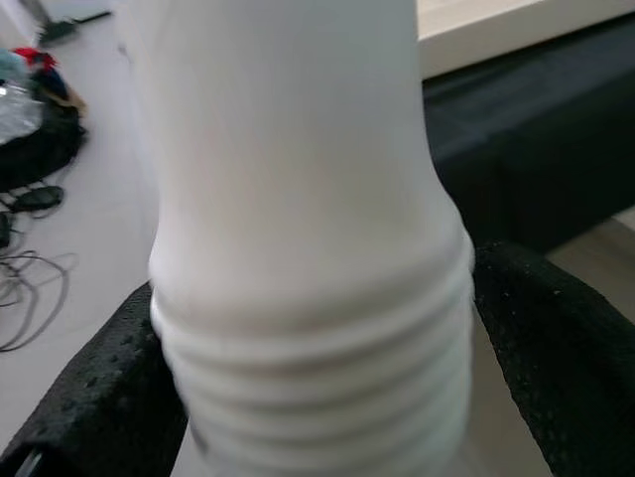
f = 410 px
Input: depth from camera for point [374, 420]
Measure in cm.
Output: about 6.3 cm
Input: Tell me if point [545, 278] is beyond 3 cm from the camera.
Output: yes
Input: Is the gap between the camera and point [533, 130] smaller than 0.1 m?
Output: no
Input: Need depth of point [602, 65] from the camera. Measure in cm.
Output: about 28.3 cm
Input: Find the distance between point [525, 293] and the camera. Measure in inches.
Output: about 2.9 in
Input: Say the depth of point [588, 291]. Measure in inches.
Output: about 2.7 in
